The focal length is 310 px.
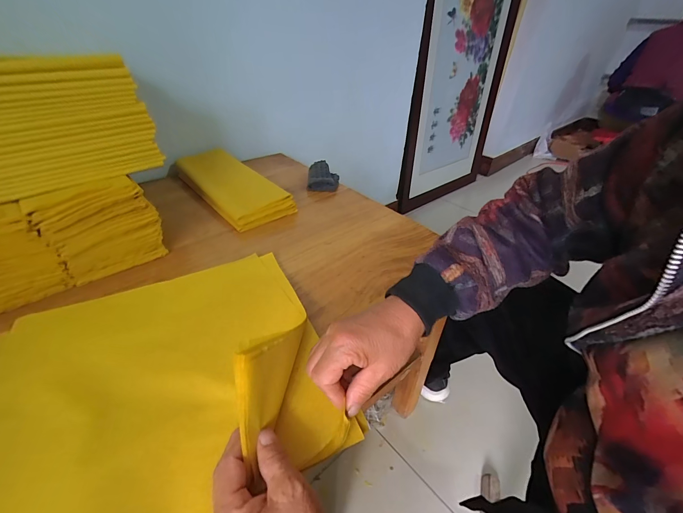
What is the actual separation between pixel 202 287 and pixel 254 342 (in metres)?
0.197

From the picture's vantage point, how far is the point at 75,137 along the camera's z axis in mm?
392

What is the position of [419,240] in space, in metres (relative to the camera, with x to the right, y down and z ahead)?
(0.138, -0.029, 0.542)

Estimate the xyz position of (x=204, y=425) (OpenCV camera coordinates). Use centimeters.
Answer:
(-12.6, 15.4, 28.0)

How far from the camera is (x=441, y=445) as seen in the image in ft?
2.307

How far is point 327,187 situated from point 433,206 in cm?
112.8

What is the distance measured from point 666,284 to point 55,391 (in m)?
0.469

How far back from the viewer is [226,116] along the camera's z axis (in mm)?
840

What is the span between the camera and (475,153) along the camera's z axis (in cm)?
175.1

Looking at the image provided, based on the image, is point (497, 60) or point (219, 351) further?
point (497, 60)

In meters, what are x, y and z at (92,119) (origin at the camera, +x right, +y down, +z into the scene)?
(-0.320, -0.177, 0.394)

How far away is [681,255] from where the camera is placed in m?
0.145

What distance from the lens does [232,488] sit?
215mm

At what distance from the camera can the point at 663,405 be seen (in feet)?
0.606

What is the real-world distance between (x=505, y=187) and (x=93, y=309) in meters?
2.235

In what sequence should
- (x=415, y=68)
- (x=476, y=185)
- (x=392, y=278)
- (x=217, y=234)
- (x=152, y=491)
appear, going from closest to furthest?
(x=152, y=491) → (x=392, y=278) → (x=217, y=234) → (x=415, y=68) → (x=476, y=185)

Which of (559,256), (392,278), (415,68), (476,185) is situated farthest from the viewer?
(476,185)

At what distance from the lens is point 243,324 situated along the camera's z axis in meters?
0.377

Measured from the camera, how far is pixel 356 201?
65.1cm

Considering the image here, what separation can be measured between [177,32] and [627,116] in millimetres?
2099

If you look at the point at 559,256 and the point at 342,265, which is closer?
the point at 559,256

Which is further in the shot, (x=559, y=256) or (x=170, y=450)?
(x=559, y=256)

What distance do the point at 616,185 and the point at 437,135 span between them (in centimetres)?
136.3
